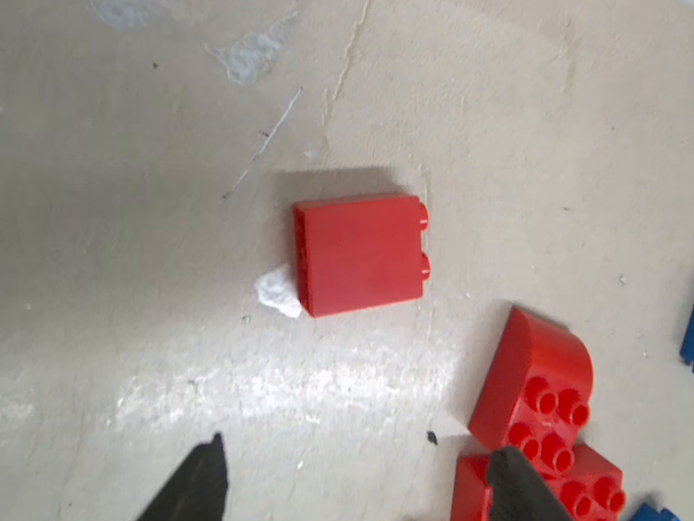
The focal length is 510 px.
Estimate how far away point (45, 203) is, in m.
0.142
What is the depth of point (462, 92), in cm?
18.5
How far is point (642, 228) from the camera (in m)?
0.220
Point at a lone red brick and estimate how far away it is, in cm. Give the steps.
Position in the image: (359, 254)
Endpoints: (297, 260), (423, 249)
Size in pixels = sqrt((423 - 297)^2 + (260 - 249)^2) = 126 px
Physical size: about 4.0 cm
Depth = focal length * physical size / size in pixels = 510 * 4.0 / 126 = 16.2 cm
